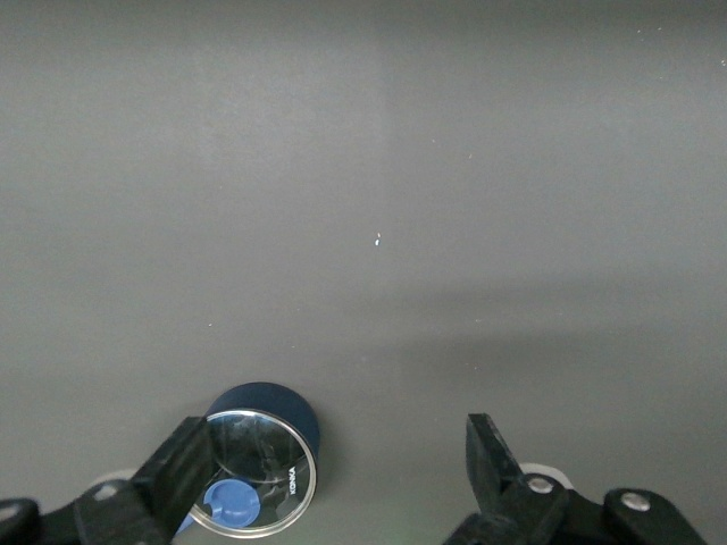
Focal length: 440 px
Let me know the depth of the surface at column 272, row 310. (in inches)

approximately 22.2 in

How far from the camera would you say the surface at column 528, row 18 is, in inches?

approximately 19.4 in

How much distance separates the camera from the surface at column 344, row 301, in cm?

approximately 56.1 cm

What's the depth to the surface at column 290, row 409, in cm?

approximately 54.6 cm

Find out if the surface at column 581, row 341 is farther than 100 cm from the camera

no

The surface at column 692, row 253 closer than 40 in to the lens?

yes

